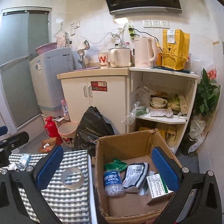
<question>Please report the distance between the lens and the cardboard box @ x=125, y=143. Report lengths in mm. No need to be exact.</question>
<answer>Roughly 388mm</answer>
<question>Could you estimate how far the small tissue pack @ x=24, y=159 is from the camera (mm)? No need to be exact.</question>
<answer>Roughly 346mm</answer>
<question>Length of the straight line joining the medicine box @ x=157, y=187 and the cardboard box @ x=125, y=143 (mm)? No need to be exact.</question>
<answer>Roughly 205mm</answer>
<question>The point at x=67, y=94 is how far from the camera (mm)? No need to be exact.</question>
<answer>Roughly 1027mm</answer>
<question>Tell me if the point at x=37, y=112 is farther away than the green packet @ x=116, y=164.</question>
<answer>Yep</answer>
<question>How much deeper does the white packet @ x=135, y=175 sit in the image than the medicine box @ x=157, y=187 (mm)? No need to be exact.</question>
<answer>Roughly 99mm</answer>
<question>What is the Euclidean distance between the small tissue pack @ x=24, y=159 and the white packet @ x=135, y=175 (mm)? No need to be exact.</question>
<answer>Roughly 507mm</answer>
